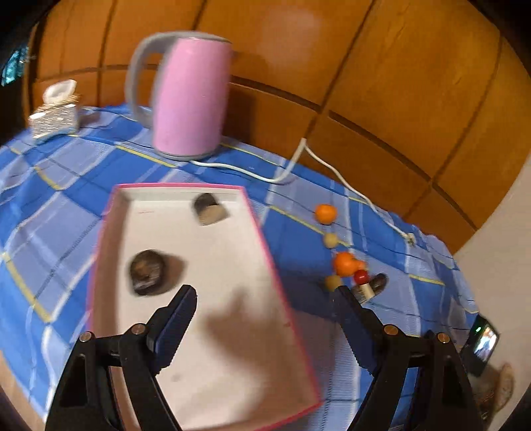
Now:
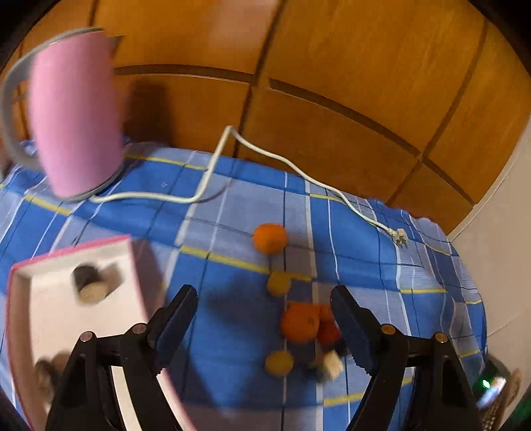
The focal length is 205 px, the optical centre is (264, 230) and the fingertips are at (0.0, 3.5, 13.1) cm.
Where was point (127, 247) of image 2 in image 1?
[239, 194]
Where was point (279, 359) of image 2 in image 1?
[333, 279]
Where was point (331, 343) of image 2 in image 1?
[363, 282]
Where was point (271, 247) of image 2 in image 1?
[327, 217]
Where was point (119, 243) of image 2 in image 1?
[233, 190]
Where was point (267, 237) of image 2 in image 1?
[326, 212]
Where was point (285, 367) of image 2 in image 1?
[336, 284]
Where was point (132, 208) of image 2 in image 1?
[230, 175]
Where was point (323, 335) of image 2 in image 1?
[358, 277]
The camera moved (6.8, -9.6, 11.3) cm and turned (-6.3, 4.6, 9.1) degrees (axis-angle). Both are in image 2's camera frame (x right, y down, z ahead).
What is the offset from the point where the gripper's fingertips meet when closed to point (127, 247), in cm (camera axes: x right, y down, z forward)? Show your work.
Same point in image 1: (239, 194)
Lens distortion: too large to triangulate
Estimated depth ≈ 17.3 cm
Right of the camera ≈ -13.8 cm
Down from the camera ≈ 1.7 cm
Offset = (right, down, depth) − fingertips = (-13.8, 1.7, 17.3) − (0.0, 3.5, 13.1) = (-13.8, -1.8, 4.2) cm
Between the fingers? no
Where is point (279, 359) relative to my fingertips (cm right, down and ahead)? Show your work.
Same point in image 1: (333, 279)
Lens distortion: too large to triangulate
Estimated depth ≈ 15.9 cm
Right of the camera ≈ 1.4 cm
Down from the camera ≈ 11.7 cm
Offset = (right, down, depth) − fingertips = (1.4, 11.7, 15.9) − (0.0, 3.5, 13.1) = (1.4, 8.2, 2.8) cm
Between the fingers? no
